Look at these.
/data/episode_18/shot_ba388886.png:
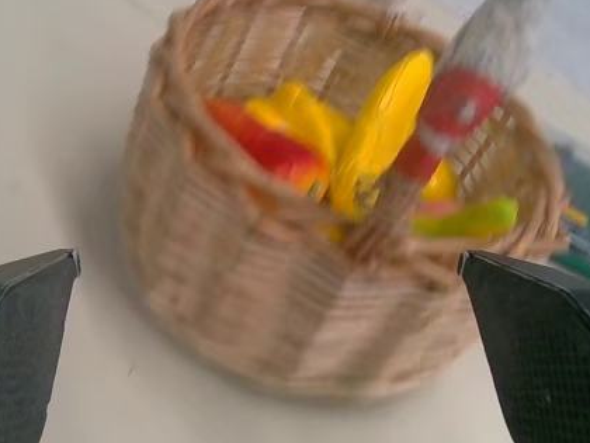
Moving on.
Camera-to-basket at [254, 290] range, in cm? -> 19.8
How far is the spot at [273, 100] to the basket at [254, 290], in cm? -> 14.3
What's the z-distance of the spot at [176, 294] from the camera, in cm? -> 21.7
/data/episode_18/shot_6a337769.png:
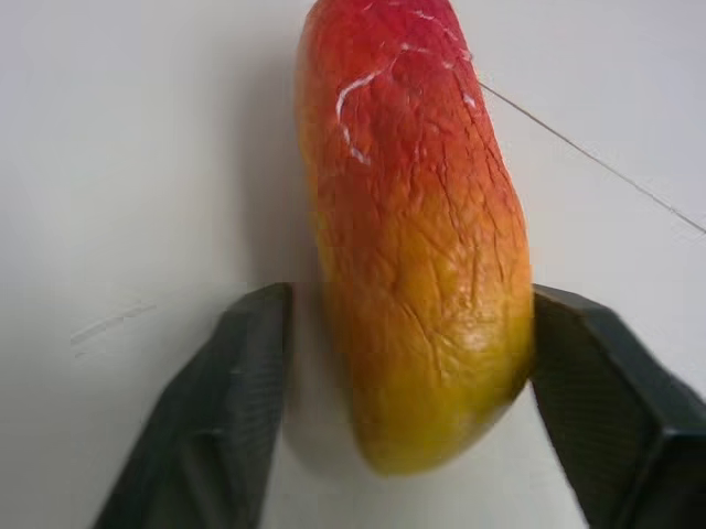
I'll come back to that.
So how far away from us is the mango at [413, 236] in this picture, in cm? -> 7.1
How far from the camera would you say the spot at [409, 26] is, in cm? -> 8.3
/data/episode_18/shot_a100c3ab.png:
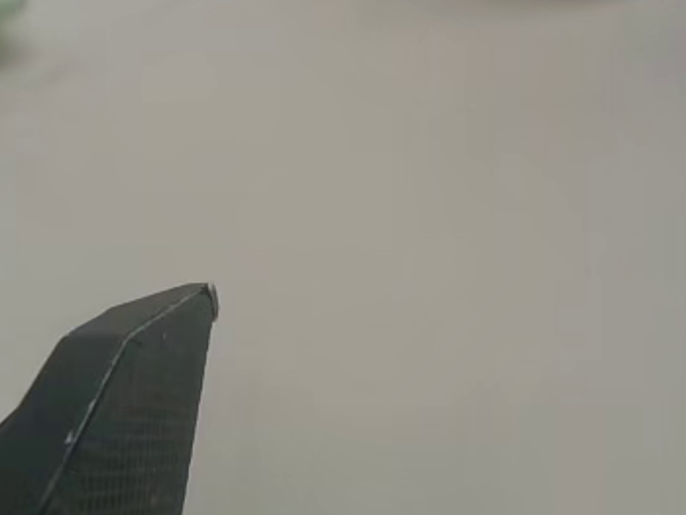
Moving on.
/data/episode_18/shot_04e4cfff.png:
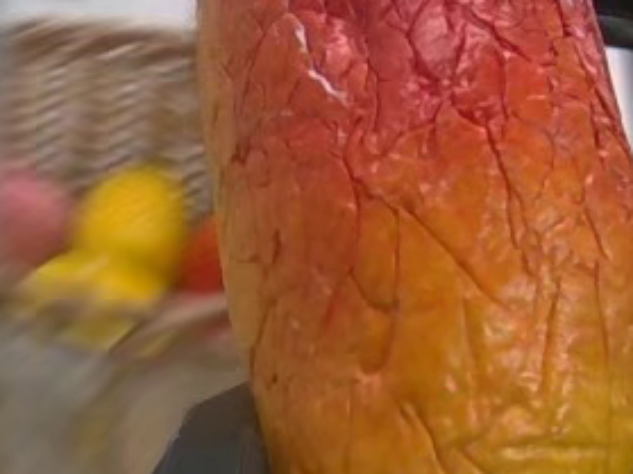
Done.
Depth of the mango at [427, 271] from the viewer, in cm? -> 6.9
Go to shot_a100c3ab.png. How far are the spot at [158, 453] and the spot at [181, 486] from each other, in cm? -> 0.9
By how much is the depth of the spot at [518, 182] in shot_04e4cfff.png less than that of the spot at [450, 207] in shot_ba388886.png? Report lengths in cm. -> 20.3
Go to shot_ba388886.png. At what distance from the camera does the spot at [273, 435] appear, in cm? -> 23.0
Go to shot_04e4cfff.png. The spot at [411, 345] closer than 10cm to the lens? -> Yes
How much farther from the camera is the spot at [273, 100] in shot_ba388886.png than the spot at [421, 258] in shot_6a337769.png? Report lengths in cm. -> 23.8
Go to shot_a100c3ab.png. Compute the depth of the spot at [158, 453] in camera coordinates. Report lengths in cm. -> 7.9
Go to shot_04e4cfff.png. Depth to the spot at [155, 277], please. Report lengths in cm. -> 32.3
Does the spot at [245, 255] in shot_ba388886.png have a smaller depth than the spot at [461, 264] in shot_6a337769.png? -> No
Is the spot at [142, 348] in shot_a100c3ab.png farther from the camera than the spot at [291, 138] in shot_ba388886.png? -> No
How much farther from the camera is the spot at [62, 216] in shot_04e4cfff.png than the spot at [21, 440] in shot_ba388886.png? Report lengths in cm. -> 26.0
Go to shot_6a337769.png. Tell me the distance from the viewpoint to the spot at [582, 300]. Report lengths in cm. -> 8.0
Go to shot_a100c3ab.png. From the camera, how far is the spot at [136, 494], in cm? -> 7.3
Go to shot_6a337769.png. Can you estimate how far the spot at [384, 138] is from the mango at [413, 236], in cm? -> 1.8
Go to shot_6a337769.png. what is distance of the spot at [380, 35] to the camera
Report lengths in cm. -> 8.1
